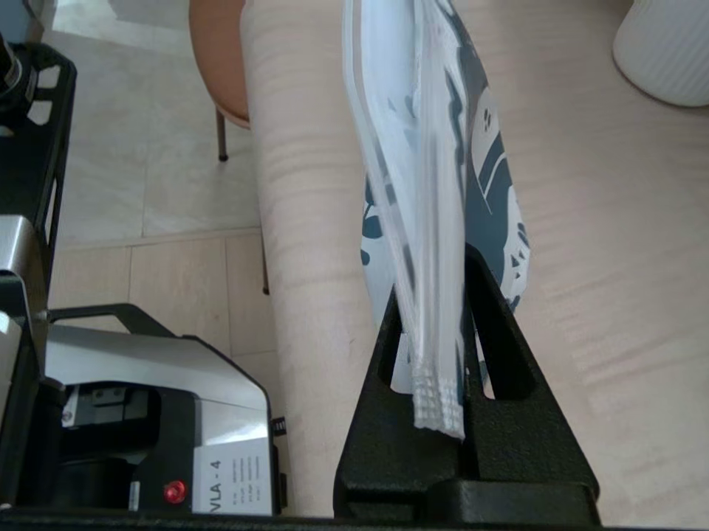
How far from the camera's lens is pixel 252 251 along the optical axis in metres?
1.155

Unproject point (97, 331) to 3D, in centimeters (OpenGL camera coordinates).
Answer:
(-39.1, -10.2, -76.9)

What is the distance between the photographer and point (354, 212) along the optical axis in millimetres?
246

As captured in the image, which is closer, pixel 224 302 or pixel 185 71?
pixel 224 302

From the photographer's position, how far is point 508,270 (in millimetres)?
147

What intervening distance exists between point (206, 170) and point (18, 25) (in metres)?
0.703

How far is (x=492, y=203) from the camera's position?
0.142m

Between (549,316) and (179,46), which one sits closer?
(549,316)

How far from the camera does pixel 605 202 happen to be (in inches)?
10.35

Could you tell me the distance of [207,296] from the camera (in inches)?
42.86

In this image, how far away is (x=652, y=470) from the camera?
18.0 centimetres

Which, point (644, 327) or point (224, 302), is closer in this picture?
point (644, 327)

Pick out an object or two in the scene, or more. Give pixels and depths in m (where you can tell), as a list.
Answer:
- bag [435,147]
- white ribbed mug [701,44]: 0.282 m

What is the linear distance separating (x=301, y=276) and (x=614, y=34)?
326 mm

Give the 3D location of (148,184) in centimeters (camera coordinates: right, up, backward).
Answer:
(-51.5, 20.6, -125.1)

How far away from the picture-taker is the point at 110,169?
4.179 ft

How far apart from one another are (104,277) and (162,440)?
552 mm

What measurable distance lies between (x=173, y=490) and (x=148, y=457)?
0.063m
